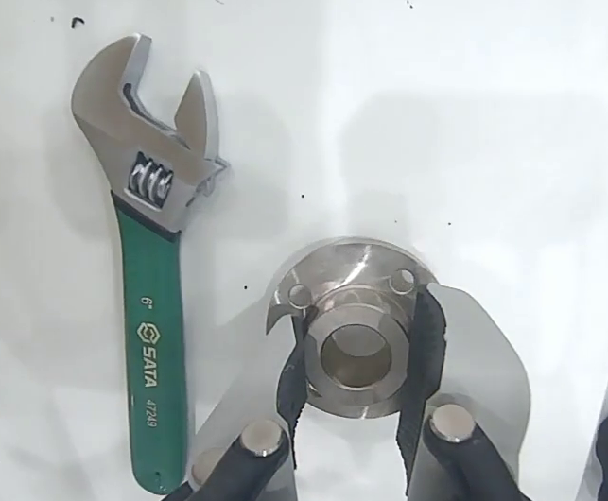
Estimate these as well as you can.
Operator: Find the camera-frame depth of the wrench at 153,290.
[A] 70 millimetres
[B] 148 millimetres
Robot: B
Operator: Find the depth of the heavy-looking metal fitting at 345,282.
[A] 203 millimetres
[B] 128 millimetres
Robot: B
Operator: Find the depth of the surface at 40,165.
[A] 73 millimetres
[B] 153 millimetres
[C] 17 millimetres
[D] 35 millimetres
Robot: B
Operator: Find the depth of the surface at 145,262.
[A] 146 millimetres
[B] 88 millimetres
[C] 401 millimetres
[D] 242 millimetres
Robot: A
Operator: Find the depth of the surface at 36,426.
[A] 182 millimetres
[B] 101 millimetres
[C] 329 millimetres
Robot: A
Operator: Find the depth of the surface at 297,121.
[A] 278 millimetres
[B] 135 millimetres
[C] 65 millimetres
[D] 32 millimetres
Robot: B
